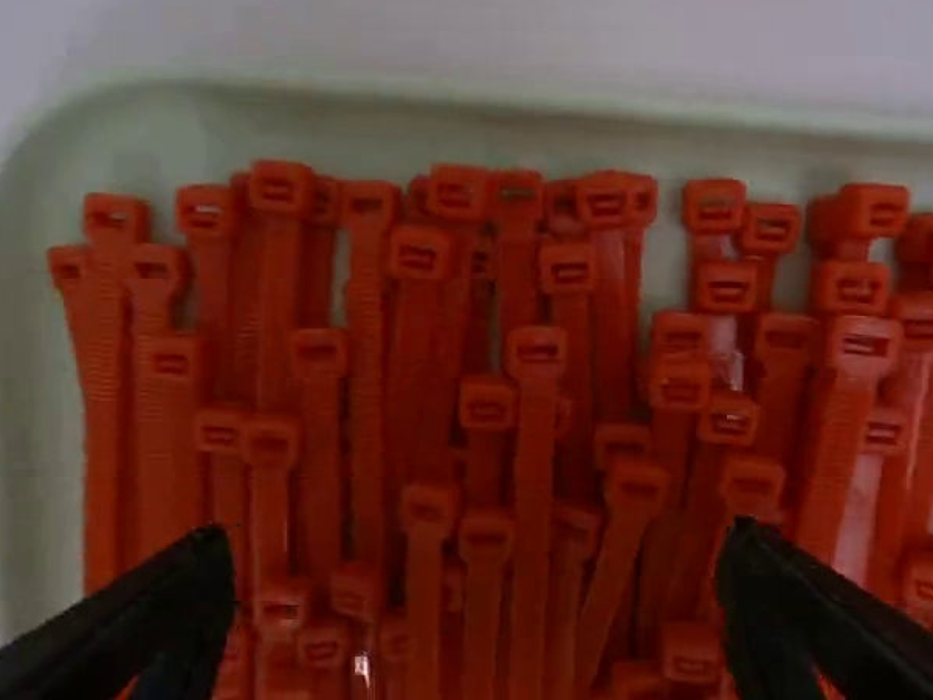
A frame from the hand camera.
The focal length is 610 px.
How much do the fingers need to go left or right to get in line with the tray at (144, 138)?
Left by 5.8 cm
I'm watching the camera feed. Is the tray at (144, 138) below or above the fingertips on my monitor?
Above
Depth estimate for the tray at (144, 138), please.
10.4 cm
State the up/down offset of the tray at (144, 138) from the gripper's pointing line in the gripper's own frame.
Up by 5.7 cm
